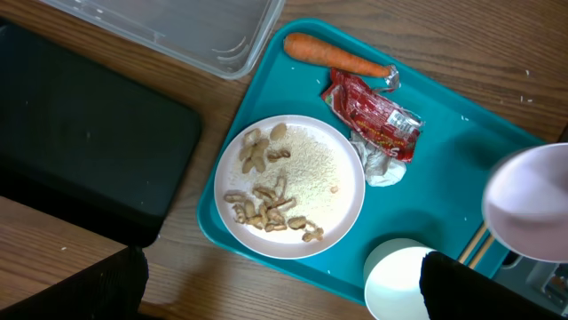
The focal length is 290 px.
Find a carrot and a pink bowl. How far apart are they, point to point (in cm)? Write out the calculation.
Carrot: at (306, 48), depth ≈ 31.7 cm
Pink bowl: at (525, 195), depth ≈ 31.3 cm
Gap across the image ≈ 28.9 cm
Depth gap = 31.7 - 31.3 = 0.4 cm
Total distance = sqrt(gap across the image^2 + depth gap^2) = sqrt(28.9^2 + 0.4^2) = 28.9 cm
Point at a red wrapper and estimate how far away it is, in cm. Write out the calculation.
Location: (375, 116)
Edge pixels: (331, 85), (414, 145)
Apparent size = sqrt((414 - 331)^2 + (145 - 85)^2) = 102 px
Physical size ≈ 12.3 cm
Depth = focal length * physical size / apparent size = 290 * 12.3 / 102 = 35.0 cm
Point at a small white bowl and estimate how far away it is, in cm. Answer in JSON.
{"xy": [393, 263], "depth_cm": 39.3}
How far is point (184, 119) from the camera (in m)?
0.353
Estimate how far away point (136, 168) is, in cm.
36.3
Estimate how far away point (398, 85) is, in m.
0.352
